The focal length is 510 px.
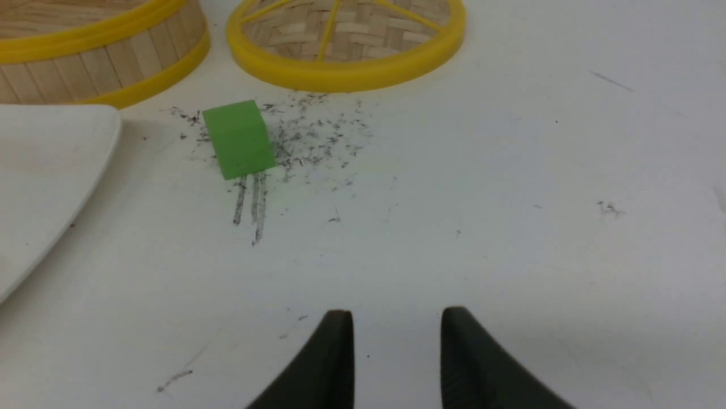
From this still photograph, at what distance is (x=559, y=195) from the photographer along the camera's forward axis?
1.031 ft

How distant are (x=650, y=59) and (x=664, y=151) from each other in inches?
5.12

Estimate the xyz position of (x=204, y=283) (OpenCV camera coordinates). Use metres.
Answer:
(-0.091, 0.037, 0.277)

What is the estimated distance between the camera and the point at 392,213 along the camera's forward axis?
309 mm

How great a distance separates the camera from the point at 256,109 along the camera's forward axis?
33.6 centimetres

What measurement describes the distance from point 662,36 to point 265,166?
0.367 meters

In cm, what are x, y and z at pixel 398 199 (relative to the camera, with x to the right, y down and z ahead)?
(1.5, -0.9, 31.9)

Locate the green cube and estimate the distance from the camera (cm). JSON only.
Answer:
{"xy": [237, 138], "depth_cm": 32.4}

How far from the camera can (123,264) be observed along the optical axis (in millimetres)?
290

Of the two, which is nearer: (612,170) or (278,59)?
(612,170)

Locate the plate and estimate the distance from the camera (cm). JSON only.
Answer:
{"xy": [50, 170], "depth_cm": 34.5}

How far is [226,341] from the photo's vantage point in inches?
9.83

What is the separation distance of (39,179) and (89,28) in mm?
116

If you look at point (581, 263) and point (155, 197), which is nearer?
point (581, 263)

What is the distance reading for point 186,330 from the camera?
0.256 metres

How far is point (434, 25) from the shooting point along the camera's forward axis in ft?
1.464

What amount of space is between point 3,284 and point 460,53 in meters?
0.372

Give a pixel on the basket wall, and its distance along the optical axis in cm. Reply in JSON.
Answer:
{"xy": [97, 63], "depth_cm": 38.5}

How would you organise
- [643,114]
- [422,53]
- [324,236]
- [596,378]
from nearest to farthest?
[596,378] < [324,236] < [643,114] < [422,53]

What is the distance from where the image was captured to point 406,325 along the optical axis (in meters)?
0.251
